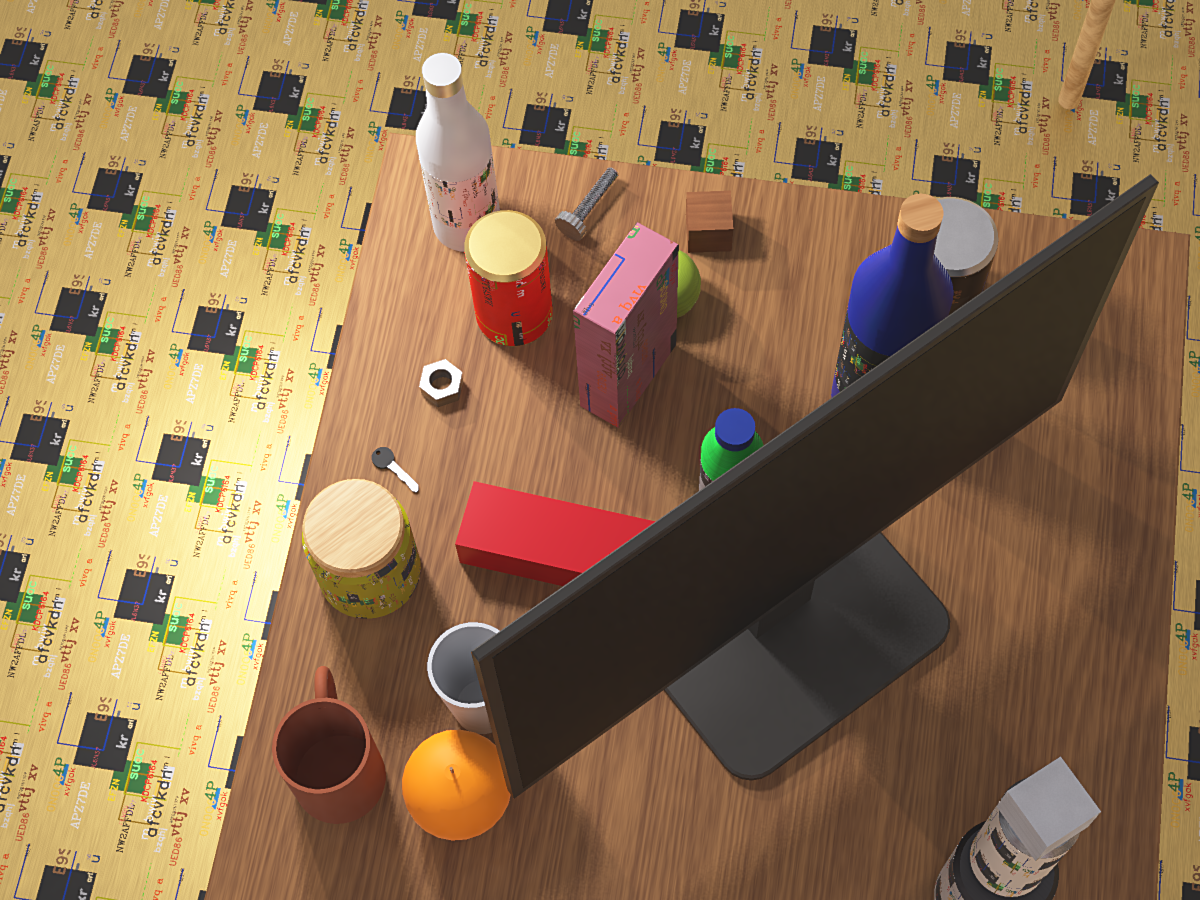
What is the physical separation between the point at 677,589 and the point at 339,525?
34.3 cm

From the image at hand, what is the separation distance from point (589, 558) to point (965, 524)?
1.019ft

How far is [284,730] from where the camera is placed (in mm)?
1469

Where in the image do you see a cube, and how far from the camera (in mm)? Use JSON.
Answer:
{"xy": [1048, 808], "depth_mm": 1231}

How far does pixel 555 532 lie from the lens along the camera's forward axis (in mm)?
1573

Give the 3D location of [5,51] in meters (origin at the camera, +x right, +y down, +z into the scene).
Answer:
(-0.806, -0.540, 2.688)

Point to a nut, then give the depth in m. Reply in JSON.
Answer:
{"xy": [439, 372], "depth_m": 1.669}

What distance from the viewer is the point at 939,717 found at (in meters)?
1.549

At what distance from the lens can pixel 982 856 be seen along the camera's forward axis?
134.6 centimetres

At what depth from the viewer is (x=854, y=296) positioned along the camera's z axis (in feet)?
4.882

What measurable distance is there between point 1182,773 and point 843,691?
865 mm

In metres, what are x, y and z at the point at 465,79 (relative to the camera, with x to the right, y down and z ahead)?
(-0.180, -0.496, 2.653)

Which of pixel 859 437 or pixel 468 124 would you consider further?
pixel 468 124

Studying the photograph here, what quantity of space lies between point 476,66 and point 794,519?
4.850ft

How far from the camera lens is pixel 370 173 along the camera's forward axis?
2.597 metres

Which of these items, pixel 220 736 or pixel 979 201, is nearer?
pixel 220 736

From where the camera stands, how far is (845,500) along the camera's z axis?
1370mm

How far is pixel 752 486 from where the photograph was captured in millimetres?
1207

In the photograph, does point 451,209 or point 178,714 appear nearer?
point 451,209
